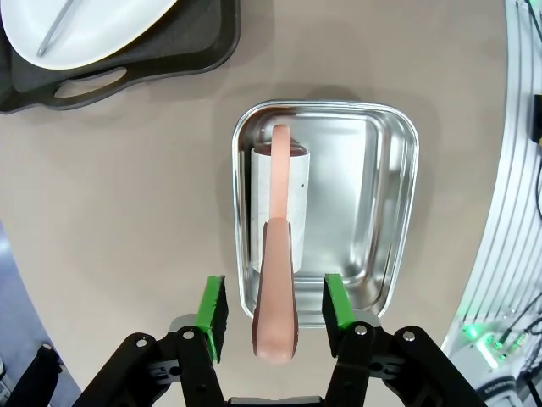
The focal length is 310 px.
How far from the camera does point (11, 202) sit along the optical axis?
0.291 meters

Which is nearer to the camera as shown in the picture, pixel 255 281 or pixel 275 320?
pixel 275 320

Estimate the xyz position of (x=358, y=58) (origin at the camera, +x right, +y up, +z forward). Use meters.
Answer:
(0.071, 0.120, 0.219)

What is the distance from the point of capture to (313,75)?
227 mm

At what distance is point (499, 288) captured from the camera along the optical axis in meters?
0.464

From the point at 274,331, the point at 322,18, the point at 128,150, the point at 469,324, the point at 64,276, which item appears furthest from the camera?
the point at 469,324

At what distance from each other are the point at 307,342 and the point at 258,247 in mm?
171

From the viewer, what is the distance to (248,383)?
0.372m

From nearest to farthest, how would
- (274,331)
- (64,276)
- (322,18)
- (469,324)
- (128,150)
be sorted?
(274,331), (322,18), (128,150), (64,276), (469,324)

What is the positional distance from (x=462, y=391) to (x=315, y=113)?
0.213m

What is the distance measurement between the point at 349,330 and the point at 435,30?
0.804 feet

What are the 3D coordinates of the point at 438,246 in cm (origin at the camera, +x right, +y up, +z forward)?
(17.0, -3.8, 27.8)

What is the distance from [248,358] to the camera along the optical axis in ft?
1.149

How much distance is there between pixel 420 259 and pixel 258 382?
10.33 inches

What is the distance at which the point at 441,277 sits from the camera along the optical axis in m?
0.292

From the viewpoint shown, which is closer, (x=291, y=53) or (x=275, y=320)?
(x=275, y=320)

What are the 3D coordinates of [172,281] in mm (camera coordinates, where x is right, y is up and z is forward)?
(-105, -78, 312)

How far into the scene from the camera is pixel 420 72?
0.218m

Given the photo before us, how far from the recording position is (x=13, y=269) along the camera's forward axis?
1.475m

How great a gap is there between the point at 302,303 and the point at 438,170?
0.176 m

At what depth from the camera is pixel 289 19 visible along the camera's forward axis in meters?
0.211

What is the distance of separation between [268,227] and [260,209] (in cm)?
2.9

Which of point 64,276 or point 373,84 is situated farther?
point 64,276
